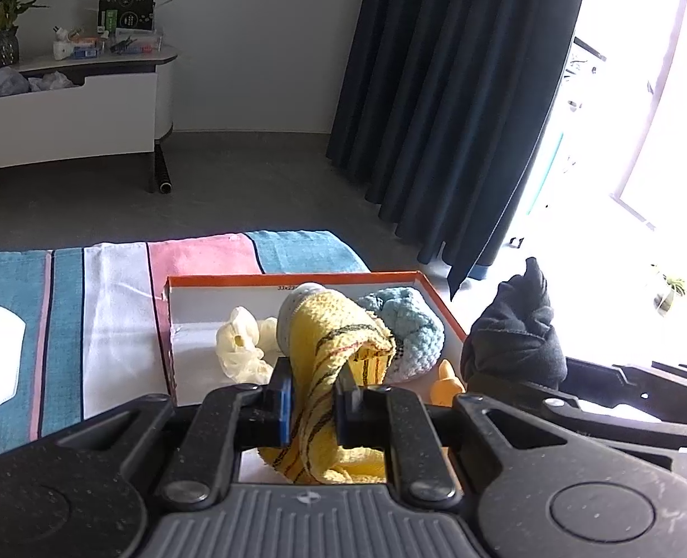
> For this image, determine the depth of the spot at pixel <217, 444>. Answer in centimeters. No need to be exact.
7 cm
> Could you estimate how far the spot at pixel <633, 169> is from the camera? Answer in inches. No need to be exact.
79 in
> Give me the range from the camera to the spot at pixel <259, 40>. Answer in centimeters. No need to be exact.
134 cm
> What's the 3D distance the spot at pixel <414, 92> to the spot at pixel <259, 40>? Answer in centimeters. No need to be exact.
63 cm
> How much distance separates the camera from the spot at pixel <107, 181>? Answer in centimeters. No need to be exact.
119 cm
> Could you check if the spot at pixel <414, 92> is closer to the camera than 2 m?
yes
